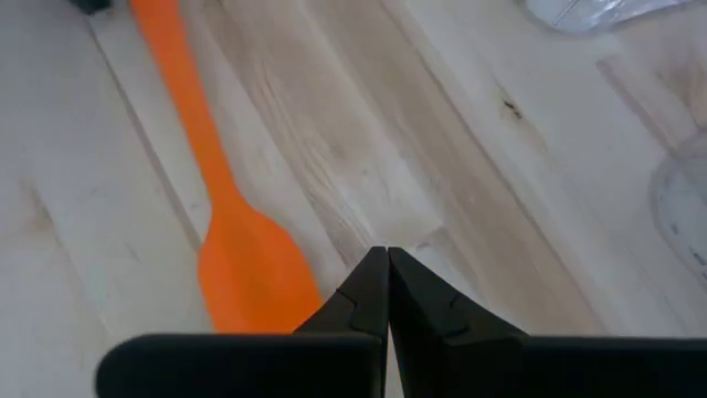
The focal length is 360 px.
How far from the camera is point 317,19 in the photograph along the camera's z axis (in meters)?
0.17

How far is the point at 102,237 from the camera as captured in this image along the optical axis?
13.6 cm

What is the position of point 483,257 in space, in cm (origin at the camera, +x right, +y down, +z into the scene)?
(5.3, 2.3, 14.7)

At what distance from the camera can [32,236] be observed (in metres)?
0.13

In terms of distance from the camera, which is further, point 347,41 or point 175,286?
point 347,41

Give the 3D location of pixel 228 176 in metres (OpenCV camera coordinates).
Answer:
(-0.051, -0.010, 0.146)

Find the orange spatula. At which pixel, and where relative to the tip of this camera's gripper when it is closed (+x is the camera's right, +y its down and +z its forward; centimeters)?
[238,260], offset (-5.4, 0.4, 2.5)

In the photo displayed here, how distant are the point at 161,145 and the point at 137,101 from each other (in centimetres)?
2.3

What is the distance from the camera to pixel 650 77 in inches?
6.89

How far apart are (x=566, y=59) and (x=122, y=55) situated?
0.674 feet

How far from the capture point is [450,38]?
170 mm

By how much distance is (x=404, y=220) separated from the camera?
14.8cm

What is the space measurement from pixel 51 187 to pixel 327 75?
0.12 m

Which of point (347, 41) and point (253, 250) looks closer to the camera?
point (253, 250)

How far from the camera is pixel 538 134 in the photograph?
0.16m

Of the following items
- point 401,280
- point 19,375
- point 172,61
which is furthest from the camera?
point 172,61

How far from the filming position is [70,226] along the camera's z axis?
0.14 m

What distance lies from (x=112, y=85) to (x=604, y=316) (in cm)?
22.7
